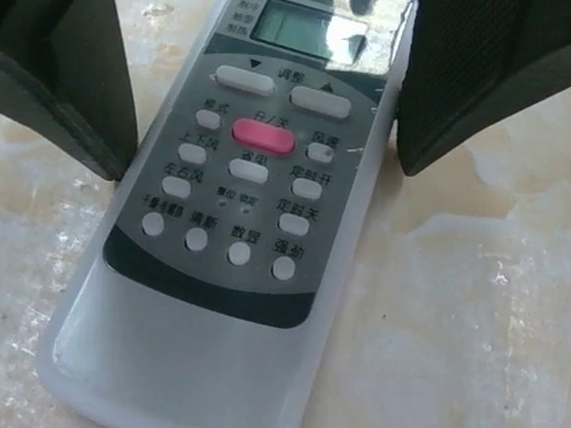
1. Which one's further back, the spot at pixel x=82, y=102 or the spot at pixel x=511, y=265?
The spot at pixel x=511, y=265
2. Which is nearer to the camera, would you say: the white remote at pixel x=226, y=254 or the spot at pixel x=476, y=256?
The white remote at pixel x=226, y=254
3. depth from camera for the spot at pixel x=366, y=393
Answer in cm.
12.8 cm
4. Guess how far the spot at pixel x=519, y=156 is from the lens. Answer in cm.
15.8 cm
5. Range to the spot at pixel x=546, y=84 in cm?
8.5 cm
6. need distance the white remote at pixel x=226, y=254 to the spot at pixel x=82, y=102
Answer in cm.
4.1 cm
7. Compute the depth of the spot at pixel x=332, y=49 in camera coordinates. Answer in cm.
14.9 cm
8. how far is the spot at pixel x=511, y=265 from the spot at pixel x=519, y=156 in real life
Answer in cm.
3.2 cm
